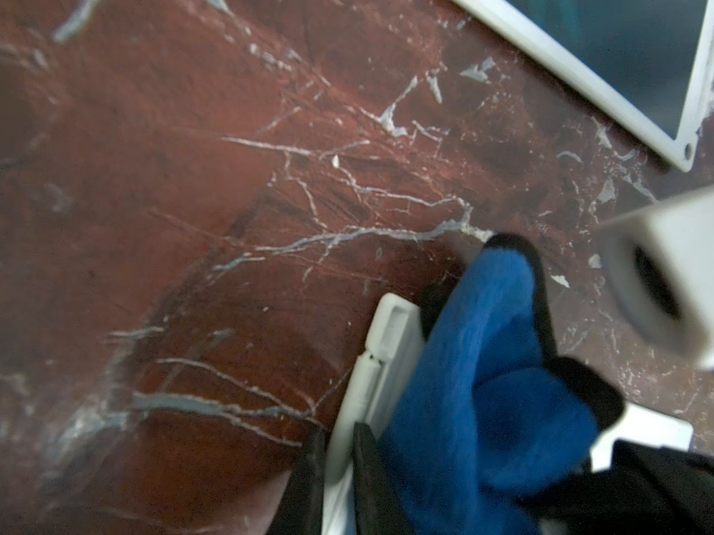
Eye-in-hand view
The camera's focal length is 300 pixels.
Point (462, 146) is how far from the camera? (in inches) Roughly 4 inches from the viewpoint.
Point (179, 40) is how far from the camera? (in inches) Roughly 3 inches from the viewpoint.
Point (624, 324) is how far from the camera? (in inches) Roughly 7 inches from the viewpoint.
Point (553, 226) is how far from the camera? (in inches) Roughly 5 inches from the viewpoint.
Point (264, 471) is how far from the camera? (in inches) Roughly 4 inches from the viewpoint.
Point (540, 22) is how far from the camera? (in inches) Roughly 5 inches from the viewpoint.
